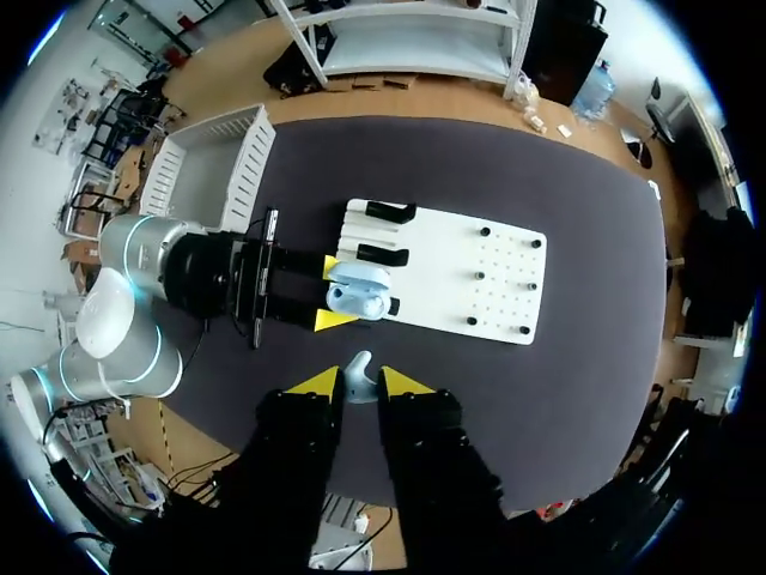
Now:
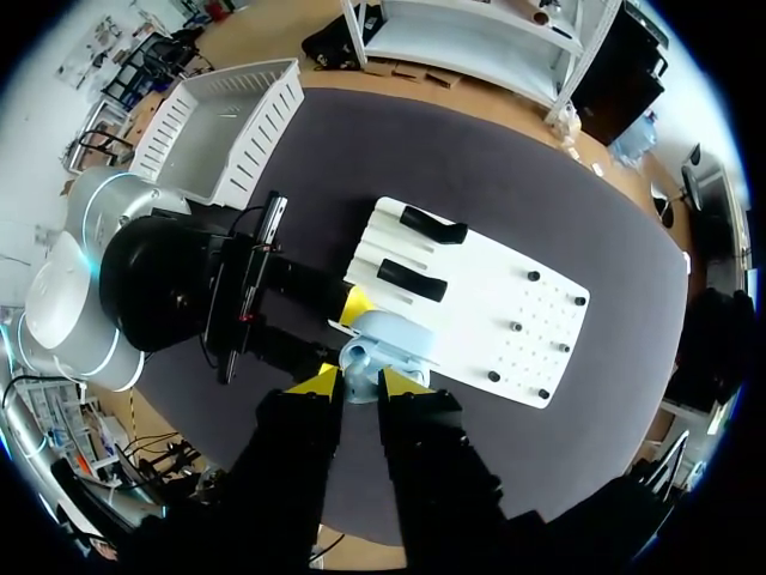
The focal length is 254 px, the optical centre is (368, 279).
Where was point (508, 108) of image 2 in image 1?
[466, 94]
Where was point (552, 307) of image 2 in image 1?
[510, 254]
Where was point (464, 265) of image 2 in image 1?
[424, 235]
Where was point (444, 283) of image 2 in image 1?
[406, 250]
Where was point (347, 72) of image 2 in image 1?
[311, 95]
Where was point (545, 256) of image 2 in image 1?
[496, 214]
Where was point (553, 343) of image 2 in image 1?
[520, 284]
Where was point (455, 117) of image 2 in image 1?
[398, 122]
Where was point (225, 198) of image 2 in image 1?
[230, 225]
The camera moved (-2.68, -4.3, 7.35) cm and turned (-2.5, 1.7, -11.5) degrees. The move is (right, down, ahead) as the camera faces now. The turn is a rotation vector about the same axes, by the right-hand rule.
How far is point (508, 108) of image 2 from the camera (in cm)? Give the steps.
Match in image 1: (466, 94)
Lens distortion: too large to triangulate
Estimated depth ≈ 99.0 cm
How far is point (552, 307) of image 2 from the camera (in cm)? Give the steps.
Match in image 1: (510, 254)
Lens distortion: too large to triangulate
Estimated depth ≈ 24.1 cm
